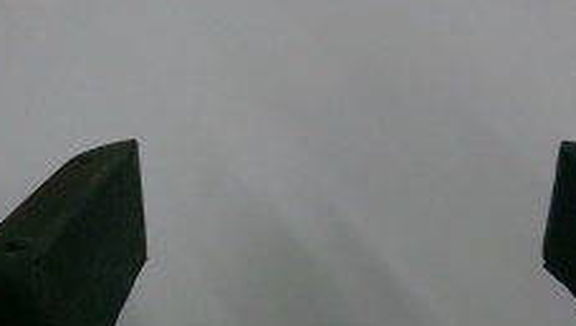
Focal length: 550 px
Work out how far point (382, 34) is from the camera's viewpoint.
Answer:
0.179 m
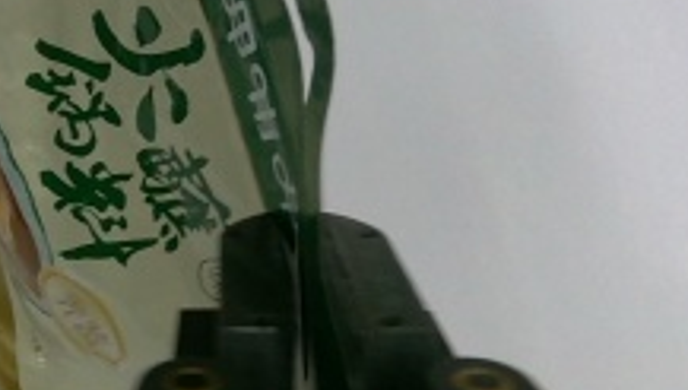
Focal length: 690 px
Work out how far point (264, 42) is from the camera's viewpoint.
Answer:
0.096 m
